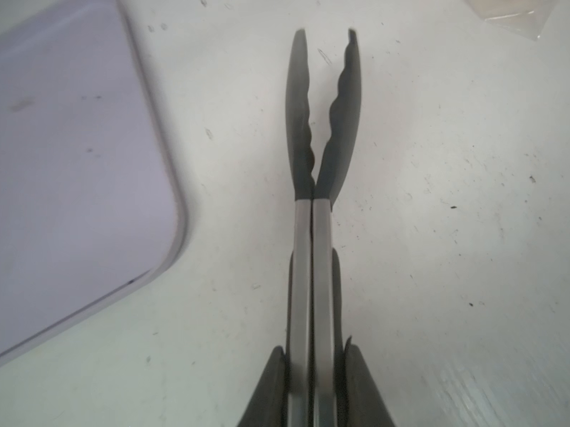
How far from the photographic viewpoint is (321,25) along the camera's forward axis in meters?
0.179

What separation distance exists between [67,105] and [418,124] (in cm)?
26.7

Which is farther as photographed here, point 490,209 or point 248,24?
point 248,24

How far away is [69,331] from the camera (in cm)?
15.1

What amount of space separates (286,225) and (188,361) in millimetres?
89

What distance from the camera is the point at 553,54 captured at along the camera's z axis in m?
0.142

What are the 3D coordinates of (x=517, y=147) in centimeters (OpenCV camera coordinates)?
(13.1, -3.5, 13.1)

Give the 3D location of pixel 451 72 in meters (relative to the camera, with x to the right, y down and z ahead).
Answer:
(0.106, -0.083, 0.150)

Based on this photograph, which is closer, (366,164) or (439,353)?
(439,353)

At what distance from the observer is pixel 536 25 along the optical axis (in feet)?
0.488

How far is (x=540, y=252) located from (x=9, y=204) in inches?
13.50

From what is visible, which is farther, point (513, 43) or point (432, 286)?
point (513, 43)

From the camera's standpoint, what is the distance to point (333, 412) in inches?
2.41

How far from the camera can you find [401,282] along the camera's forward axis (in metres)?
0.124

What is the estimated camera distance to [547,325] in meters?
0.108

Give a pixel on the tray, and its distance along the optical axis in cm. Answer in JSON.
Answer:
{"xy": [37, 147], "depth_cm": 19.6}

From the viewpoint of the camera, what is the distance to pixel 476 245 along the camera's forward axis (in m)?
0.122

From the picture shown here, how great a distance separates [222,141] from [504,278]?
178 millimetres
